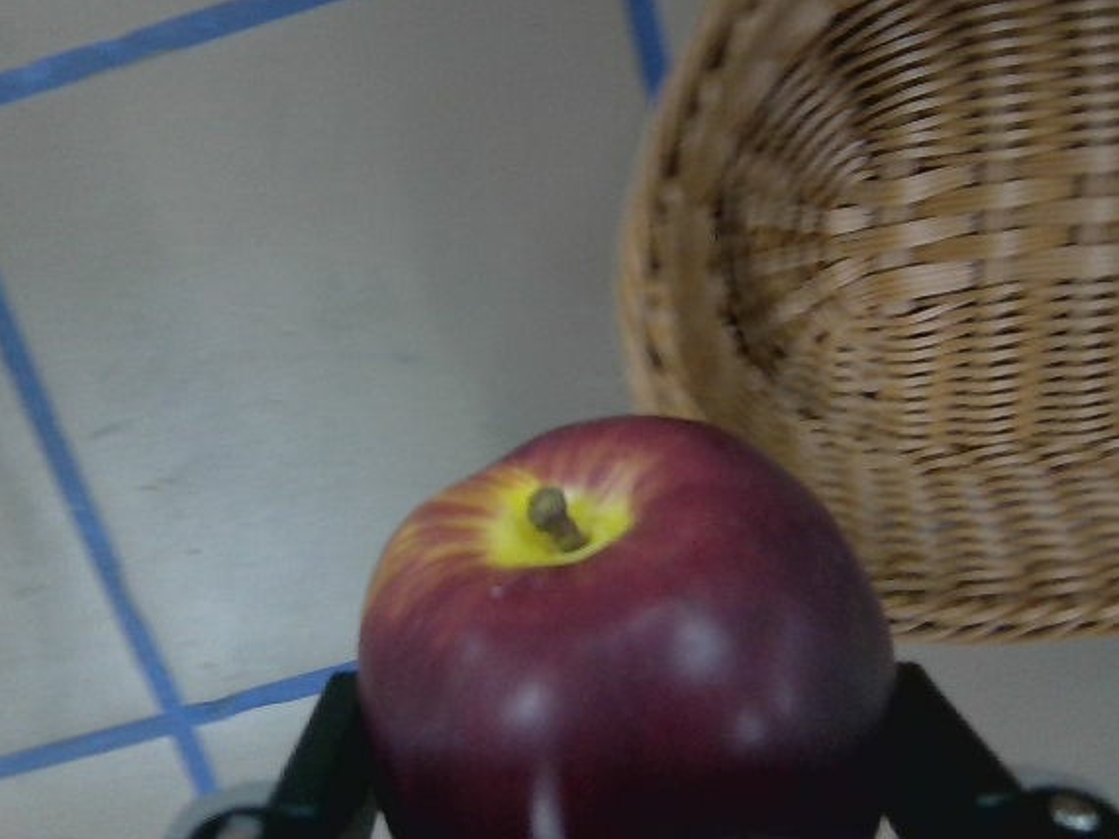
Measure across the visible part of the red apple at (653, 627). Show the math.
Physical span ≈ 7.8 cm
Edge pixels: (361, 627), (886, 627)
Span in the image = 886 − 361 = 525 px
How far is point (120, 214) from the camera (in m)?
0.30
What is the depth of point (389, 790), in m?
0.12
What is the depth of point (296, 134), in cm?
29.2
